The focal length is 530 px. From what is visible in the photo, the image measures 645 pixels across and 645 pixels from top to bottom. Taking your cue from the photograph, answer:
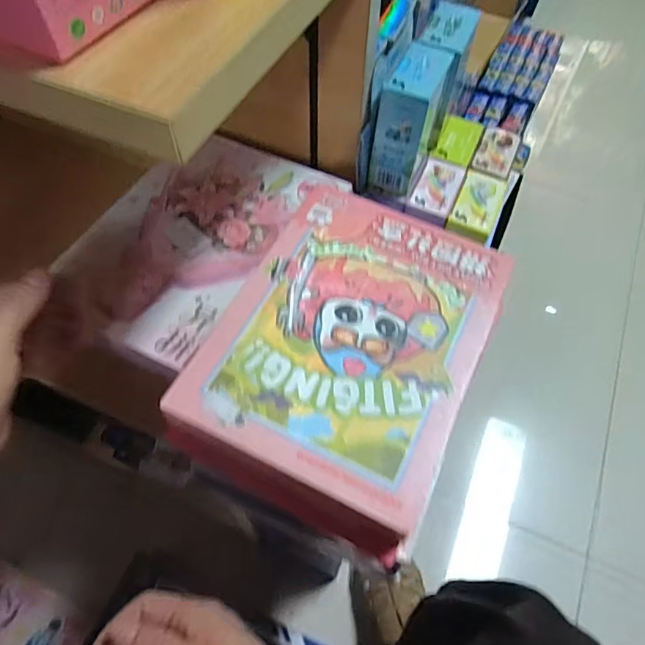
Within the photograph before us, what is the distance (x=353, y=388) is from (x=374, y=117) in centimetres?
29.5

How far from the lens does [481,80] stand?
131.3 cm

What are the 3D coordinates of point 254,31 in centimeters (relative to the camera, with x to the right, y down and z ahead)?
(-3.5, -14.9, 26.9)

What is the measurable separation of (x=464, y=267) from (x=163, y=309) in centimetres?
23.7

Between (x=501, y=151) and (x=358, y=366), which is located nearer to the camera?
(x=358, y=366)

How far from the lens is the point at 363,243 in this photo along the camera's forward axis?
37.5 cm

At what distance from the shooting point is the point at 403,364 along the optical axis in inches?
12.87

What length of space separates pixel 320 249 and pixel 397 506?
0.179 metres

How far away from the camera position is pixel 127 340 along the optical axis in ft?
1.346

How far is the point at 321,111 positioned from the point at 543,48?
122.4cm

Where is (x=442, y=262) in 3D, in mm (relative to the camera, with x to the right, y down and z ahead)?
(84, -42, 370)

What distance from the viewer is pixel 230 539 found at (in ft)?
2.409

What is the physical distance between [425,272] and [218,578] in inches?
22.35

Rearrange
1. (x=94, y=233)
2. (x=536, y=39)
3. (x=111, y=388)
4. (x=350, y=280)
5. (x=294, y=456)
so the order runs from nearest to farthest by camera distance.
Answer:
(x=294, y=456) < (x=350, y=280) < (x=94, y=233) < (x=111, y=388) < (x=536, y=39)

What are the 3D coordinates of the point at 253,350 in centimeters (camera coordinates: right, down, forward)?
(-4.3, 1.8, 32.8)

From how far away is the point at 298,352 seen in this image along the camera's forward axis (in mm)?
328

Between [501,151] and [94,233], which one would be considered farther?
[501,151]

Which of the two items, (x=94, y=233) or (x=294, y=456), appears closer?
(x=294, y=456)

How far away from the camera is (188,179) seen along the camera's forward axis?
508 millimetres

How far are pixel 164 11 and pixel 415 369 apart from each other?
24.4 cm

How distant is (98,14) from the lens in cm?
25.5

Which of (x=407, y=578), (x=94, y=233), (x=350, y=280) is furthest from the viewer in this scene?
(x=407, y=578)

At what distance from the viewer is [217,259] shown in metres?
0.458
